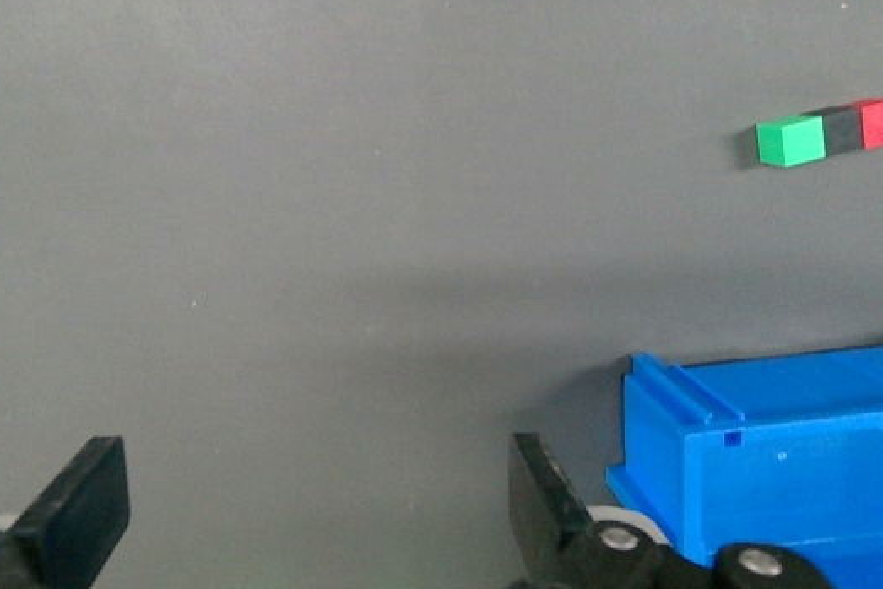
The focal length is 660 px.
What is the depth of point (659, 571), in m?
0.100
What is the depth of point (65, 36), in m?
0.537
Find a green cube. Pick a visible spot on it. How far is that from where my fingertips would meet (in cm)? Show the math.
Where the fingertips would meet: at (320, 479), depth ≈ 16.4 cm
Green cube: at (789, 140), depth ≈ 54.2 cm
Ahead = object depth - fingertip depth = 54.2 - 16.4 = 37.8 cm
Right of the fingertips ≈ 36.8 cm
Down from the fingertips ≈ -13.8 cm
Straight-line distance = √(ahead² + right² + down²) = √(37.8² + 36.8² + (-13.8)²) = 54.5 cm
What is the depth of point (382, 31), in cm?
54.6
